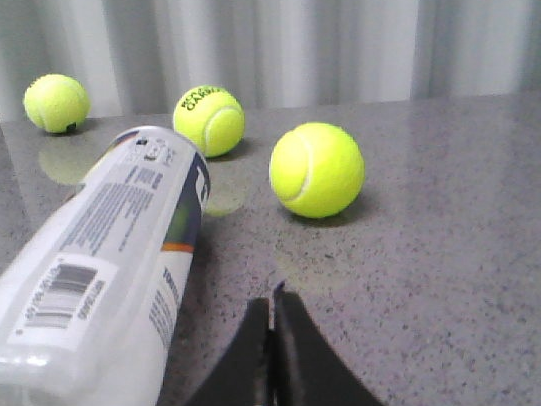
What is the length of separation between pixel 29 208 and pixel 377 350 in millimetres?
300

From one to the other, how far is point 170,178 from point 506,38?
0.542m

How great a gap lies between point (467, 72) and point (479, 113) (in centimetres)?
11.2

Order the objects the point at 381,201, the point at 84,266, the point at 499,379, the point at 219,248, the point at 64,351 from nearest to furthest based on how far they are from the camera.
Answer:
the point at 64,351 → the point at 84,266 → the point at 499,379 → the point at 219,248 → the point at 381,201

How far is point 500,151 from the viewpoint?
18.06 inches

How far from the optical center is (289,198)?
339mm

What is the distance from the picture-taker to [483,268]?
29.4 centimetres

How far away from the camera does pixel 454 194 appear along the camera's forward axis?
0.383 meters

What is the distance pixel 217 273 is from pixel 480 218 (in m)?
0.187

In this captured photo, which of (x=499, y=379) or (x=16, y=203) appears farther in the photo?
(x=16, y=203)

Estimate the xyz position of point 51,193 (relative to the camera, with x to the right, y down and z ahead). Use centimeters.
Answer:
(-18.8, -0.8, 42.3)

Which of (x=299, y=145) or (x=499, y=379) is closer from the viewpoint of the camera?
(x=499, y=379)

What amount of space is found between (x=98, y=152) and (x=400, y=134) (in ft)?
1.040

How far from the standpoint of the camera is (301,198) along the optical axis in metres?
0.333

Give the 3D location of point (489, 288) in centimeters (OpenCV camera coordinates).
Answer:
(12.1, 4.7, 27.6)

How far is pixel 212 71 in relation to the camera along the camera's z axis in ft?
2.088

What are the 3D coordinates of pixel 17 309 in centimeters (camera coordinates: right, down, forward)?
(-8.4, 3.5, 16.4)

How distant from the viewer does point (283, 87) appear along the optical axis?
25.70 inches

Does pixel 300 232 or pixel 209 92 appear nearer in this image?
pixel 300 232

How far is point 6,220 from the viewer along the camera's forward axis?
381mm

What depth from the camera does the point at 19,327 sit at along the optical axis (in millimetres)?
158

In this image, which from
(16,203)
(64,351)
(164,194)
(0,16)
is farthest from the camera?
(0,16)

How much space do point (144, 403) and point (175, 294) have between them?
5.6 cm
